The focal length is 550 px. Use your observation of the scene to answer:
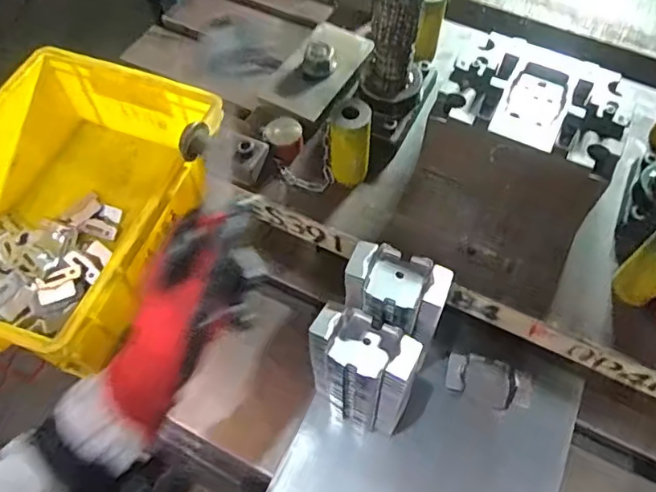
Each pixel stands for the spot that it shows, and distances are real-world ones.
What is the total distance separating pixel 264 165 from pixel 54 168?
0.354 m

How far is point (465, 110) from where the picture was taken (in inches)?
20.32

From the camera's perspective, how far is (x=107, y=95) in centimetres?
72.7

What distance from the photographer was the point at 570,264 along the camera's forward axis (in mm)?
546

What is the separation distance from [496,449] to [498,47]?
42.5 centimetres

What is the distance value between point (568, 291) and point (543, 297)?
1.08 inches

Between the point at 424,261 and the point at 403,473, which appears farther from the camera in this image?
the point at 403,473

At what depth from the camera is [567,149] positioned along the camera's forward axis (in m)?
0.488

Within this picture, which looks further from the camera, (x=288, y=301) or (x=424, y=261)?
(x=288, y=301)

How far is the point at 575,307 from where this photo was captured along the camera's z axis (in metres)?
0.526

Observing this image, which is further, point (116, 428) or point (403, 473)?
point (403, 473)

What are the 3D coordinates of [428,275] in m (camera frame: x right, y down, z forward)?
(0.092, 0.025, 0.495)

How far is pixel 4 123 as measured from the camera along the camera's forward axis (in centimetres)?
66.7

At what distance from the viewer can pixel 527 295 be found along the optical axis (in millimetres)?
534

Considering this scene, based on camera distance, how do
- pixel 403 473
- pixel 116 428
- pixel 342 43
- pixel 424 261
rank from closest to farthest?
pixel 116 428 < pixel 424 261 < pixel 403 473 < pixel 342 43

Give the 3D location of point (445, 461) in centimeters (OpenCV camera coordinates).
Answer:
(12.5, 22.2, 59.3)

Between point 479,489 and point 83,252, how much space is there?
516 mm

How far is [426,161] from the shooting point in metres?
0.591

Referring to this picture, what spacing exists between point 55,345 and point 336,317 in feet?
0.847

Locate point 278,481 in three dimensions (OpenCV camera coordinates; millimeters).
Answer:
(-48, 234, 582)

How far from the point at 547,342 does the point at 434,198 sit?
18.4cm

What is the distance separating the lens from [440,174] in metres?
0.589

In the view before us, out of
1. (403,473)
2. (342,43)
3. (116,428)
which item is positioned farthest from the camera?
(342,43)
